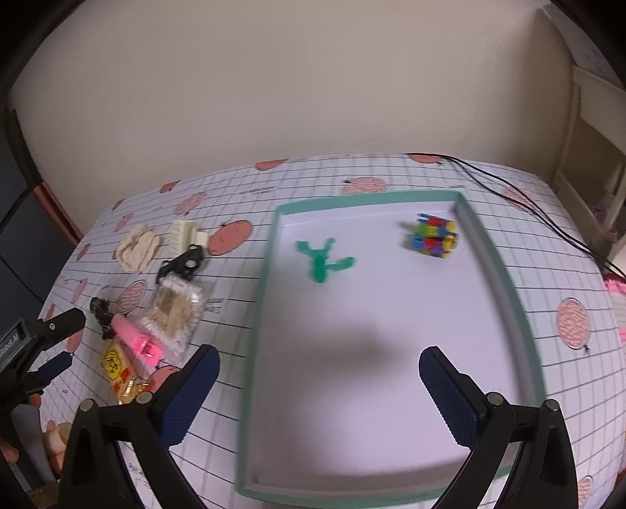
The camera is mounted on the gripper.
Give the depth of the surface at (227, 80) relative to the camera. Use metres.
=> 0.340 m from the camera.
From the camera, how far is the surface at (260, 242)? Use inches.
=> That's 11.6 in.
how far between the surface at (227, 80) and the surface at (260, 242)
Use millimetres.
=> Estimated: 373 mm.
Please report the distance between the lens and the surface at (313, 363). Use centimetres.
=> Somewhere near 19.0 cm.
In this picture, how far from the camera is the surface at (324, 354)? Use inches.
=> About 7.6 in from the camera.
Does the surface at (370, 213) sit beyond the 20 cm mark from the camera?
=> Yes.
